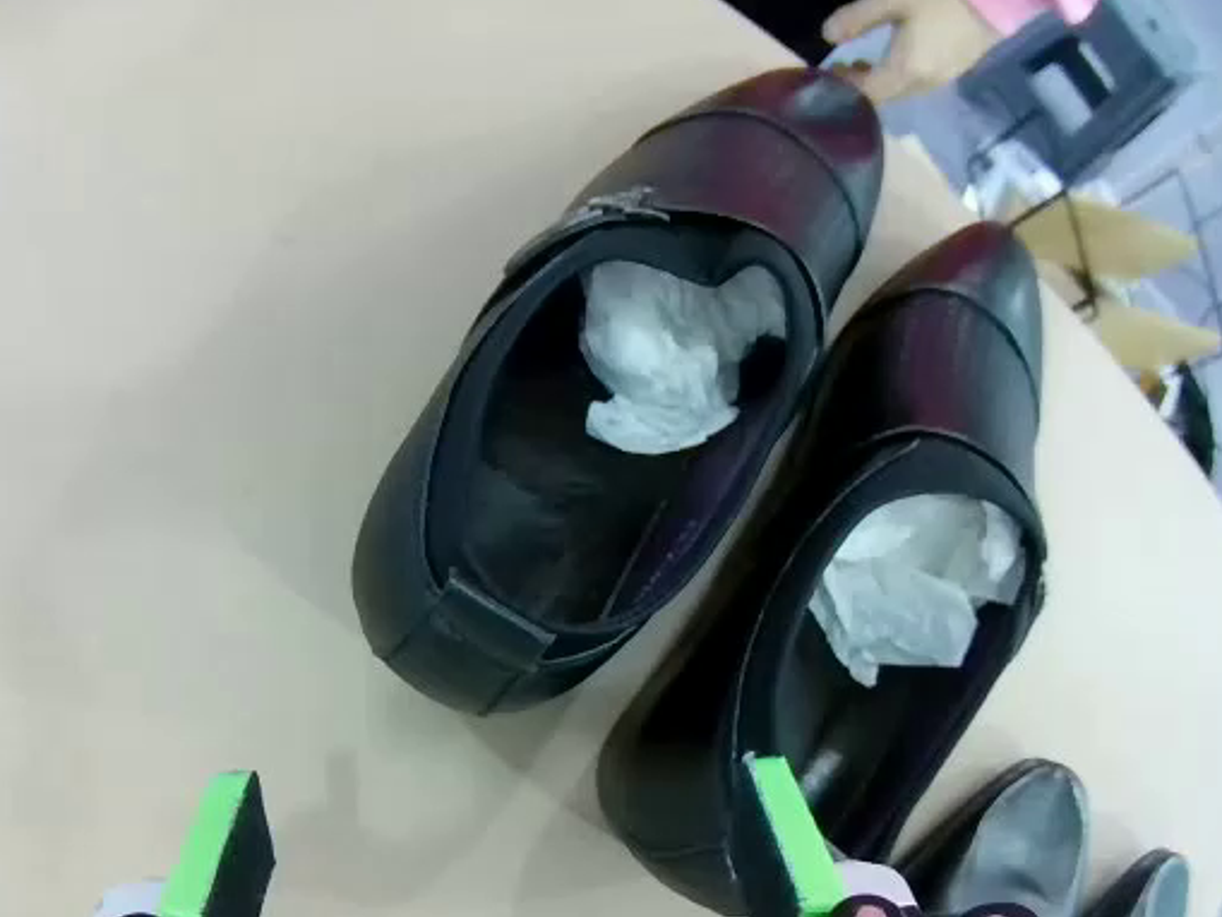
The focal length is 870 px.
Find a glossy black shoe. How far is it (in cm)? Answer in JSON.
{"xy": [522, 543], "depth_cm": 23.2}
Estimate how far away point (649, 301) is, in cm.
22.1
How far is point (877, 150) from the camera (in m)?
0.281
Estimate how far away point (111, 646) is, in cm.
24.4
